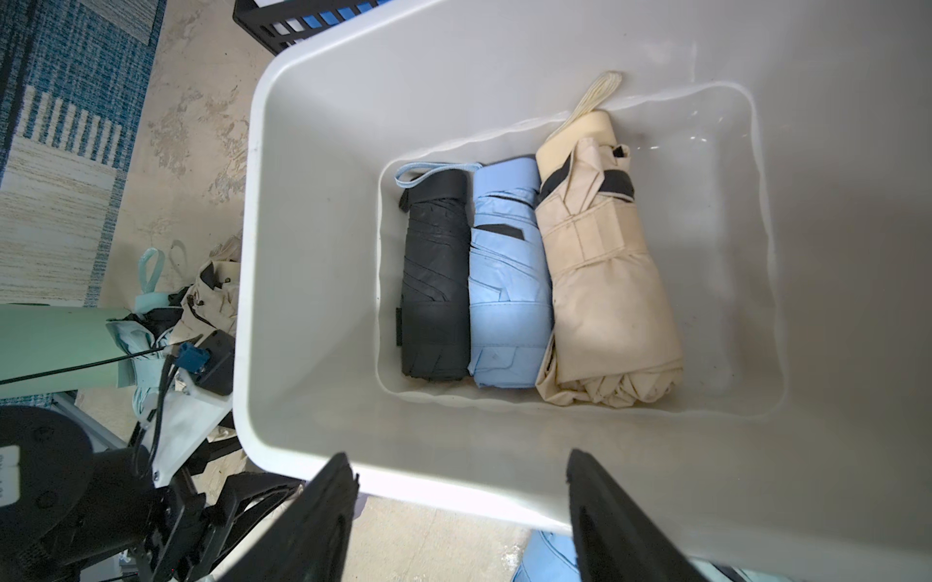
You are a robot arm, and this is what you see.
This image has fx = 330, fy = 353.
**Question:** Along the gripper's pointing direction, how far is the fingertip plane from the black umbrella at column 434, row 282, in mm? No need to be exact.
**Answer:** ~170 millimetres.

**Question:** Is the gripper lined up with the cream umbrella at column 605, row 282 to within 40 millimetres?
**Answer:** Nope.

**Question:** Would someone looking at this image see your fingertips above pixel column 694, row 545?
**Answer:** Yep.

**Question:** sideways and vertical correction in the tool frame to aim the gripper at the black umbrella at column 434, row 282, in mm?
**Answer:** 23 millimetres to the left / 23 millimetres down.

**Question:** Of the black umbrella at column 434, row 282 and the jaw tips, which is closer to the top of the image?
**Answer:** The black umbrella at column 434, row 282.

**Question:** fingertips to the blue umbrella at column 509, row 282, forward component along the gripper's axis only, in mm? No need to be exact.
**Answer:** ~146 millimetres.

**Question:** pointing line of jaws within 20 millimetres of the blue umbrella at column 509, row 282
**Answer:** Nope.

